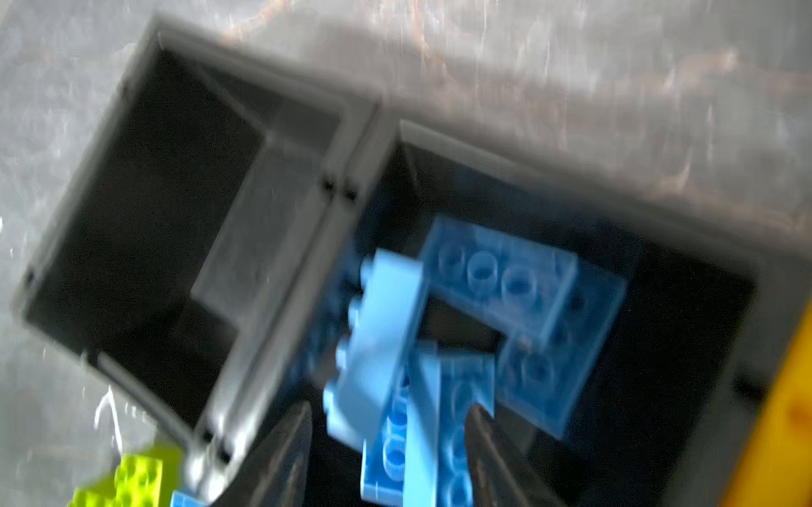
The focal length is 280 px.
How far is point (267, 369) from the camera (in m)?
0.09
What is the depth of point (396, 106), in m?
0.09
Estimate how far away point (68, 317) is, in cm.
13.8
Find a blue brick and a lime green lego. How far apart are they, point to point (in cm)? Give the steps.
Blue brick: pixel (506, 279), depth ~ 11.8 cm
Lime green lego: pixel (139, 472), depth ~ 16.7 cm
Difference across the image ~ 22.5 cm
Depth difference = 16.7 - 11.8 = 4.9 cm
Total distance = sqrt(difference across the image**2 + depth difference**2) = sqrt(22.5**2 + 4.9**2) = 23.0 cm
